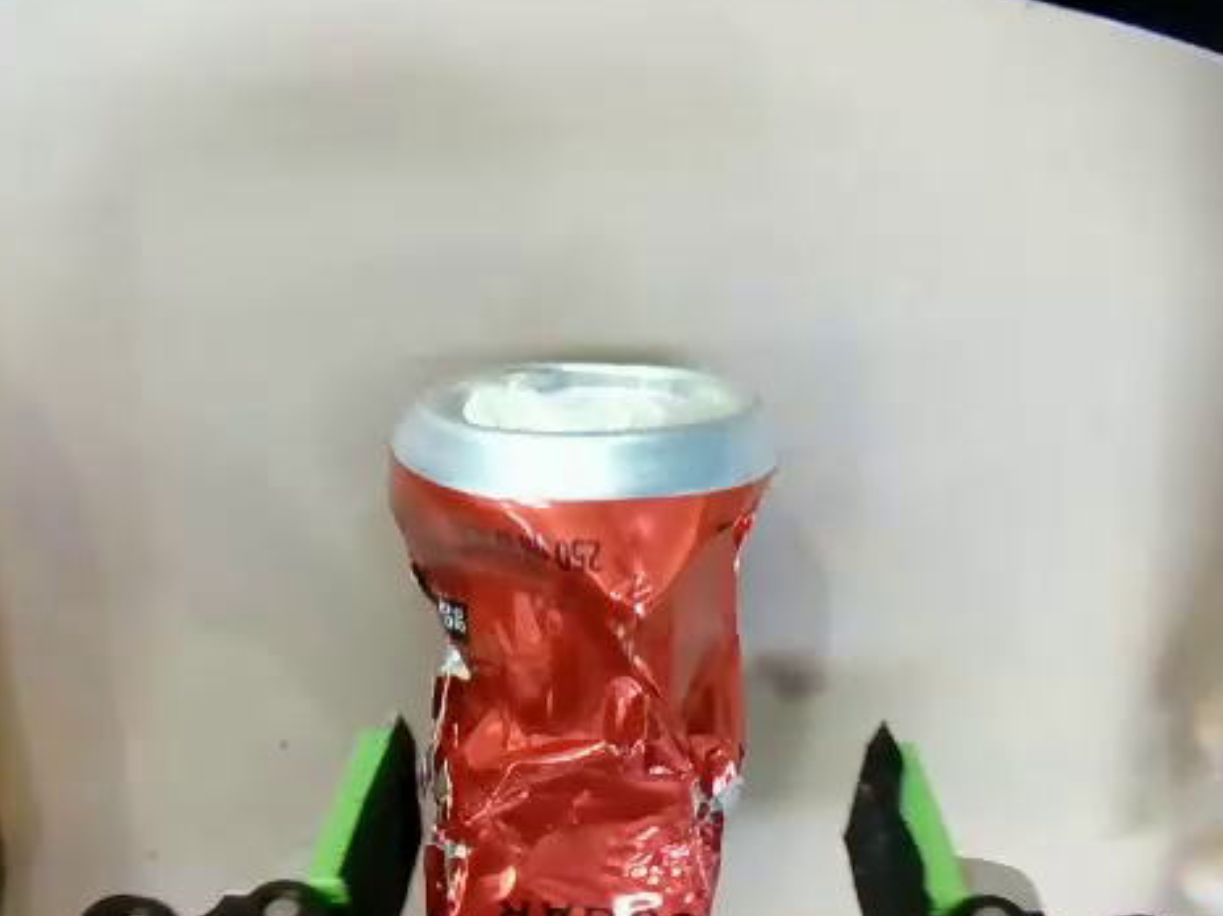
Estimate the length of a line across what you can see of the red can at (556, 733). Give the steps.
True size: about 4.2 cm
Opposite edges: (435, 733), (743, 733)
Apparent size = 743 - 435 = 308 px
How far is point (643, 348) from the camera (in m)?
0.148
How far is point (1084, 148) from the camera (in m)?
0.142
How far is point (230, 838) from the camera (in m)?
0.169
